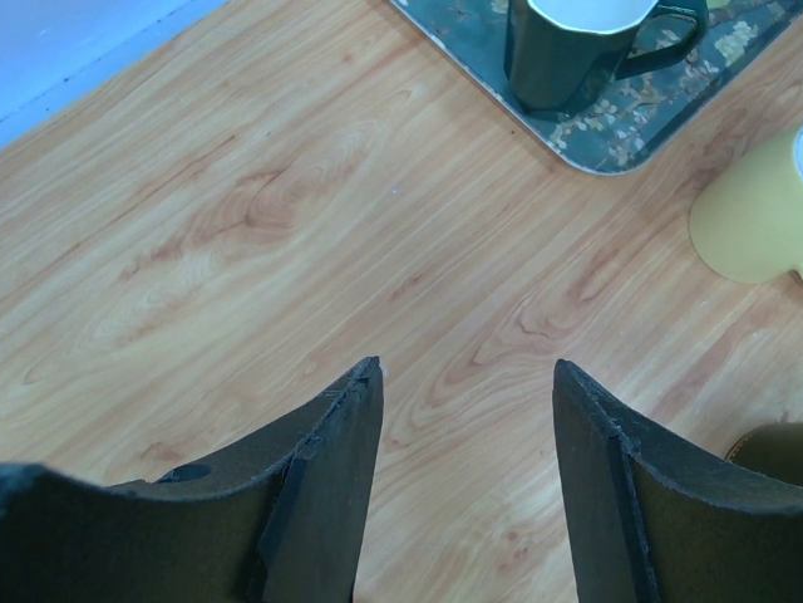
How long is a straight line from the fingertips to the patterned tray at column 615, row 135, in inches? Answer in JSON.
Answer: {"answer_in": 12.0}
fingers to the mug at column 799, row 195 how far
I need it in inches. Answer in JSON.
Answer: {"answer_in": 9.6}
